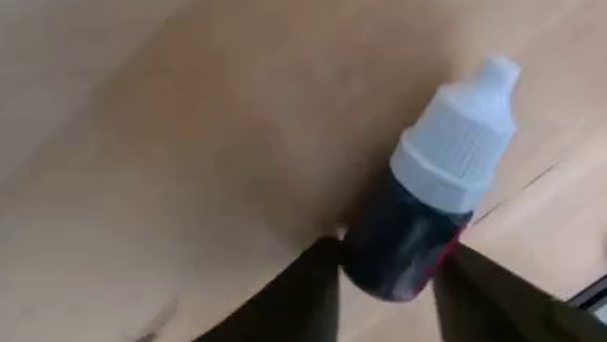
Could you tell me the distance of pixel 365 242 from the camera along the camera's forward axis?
0.296 feet

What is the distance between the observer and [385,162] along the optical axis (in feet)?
0.286

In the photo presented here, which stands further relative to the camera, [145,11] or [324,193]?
[324,193]

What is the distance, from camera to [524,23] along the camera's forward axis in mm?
77

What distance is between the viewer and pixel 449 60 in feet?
0.256

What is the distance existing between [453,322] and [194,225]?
0.163 feet

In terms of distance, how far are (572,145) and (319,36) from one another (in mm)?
60

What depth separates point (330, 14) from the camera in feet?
0.227

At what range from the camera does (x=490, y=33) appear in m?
0.076

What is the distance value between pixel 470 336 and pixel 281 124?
0.047 m

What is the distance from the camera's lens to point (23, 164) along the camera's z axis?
71 mm

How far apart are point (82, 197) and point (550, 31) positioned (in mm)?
79

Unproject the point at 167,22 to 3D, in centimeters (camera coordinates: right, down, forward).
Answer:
(-1.7, -1.9, 6.5)

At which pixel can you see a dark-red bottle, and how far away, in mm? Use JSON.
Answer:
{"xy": [438, 196], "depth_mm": 81}

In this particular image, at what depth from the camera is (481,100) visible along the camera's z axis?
7.6 cm

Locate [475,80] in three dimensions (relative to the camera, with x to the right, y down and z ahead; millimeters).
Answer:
(27, -14, 78)

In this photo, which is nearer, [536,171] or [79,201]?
[79,201]
